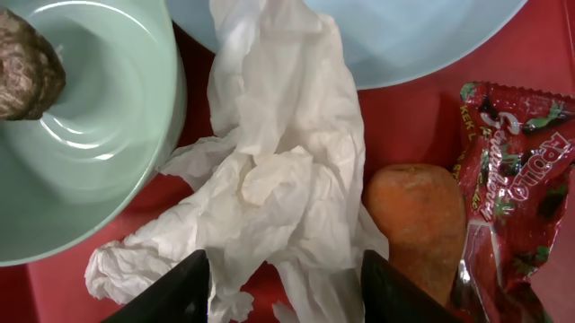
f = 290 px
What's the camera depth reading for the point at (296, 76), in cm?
9.2cm
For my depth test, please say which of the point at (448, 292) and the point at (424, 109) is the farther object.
the point at (424, 109)
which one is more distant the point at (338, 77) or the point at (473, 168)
the point at (473, 168)
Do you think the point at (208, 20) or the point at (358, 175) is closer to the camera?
the point at (358, 175)
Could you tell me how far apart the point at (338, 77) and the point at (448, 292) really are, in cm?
9.0cm
